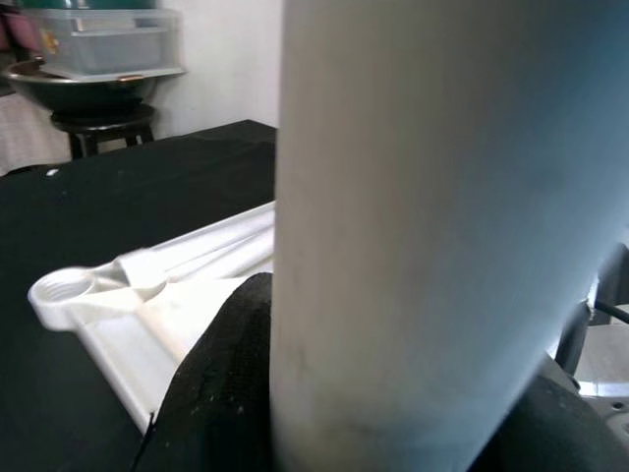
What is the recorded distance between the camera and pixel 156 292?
365 millimetres

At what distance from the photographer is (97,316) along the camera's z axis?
333 millimetres

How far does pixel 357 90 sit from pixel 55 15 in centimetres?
95.5

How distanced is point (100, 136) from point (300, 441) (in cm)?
90.9

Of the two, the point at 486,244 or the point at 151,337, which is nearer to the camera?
the point at 486,244

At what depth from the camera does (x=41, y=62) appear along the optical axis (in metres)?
0.825

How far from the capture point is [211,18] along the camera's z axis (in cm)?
81.0

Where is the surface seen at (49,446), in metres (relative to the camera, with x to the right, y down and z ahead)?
(-0.176, 0.139, 0.266)

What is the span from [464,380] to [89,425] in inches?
11.90

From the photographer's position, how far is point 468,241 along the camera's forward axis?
0.171 ft

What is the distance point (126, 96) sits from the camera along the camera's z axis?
84.2 cm

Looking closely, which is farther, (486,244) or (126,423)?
(126,423)

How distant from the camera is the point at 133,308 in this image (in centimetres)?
34.8

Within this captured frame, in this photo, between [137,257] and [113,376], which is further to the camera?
[137,257]

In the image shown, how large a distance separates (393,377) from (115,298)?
0.340 meters

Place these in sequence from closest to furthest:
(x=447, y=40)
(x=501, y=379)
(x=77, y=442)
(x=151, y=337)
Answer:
(x=447, y=40) < (x=501, y=379) < (x=77, y=442) < (x=151, y=337)

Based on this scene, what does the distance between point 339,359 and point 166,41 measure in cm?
97.3

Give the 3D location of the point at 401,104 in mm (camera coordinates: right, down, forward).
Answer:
(10, -16, 47)

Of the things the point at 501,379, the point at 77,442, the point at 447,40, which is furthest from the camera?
the point at 77,442

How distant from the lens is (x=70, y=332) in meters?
0.345

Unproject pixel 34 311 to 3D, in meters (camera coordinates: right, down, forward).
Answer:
(-0.256, 0.067, 0.366)

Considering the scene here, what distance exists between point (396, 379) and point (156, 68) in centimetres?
96.4

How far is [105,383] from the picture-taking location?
30.6 centimetres
